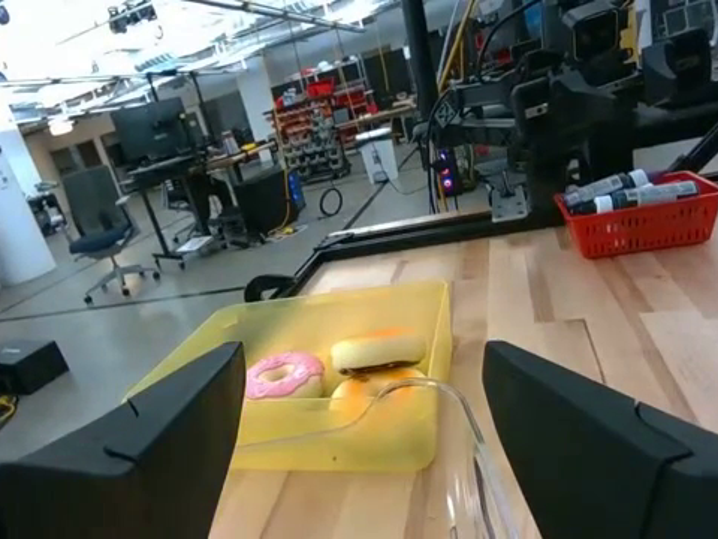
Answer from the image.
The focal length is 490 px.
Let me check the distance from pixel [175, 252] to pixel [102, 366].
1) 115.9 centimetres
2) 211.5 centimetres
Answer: 2
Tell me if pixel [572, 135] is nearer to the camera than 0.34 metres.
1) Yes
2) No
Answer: 2
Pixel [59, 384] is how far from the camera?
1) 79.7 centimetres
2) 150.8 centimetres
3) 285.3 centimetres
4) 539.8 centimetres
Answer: 3
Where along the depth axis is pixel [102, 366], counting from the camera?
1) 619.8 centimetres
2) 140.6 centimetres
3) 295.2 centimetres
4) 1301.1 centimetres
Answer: 3
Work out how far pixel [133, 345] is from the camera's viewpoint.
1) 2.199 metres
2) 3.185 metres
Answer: 2
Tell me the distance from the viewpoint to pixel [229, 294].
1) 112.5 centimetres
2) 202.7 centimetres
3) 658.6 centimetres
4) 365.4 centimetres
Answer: 4
